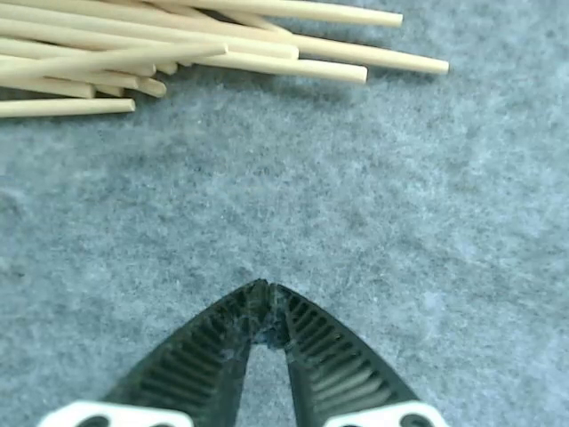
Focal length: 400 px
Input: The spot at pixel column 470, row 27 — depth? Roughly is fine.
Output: 6 inches
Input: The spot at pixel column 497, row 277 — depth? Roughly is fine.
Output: 5 inches
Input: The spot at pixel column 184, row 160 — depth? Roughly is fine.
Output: 6 inches
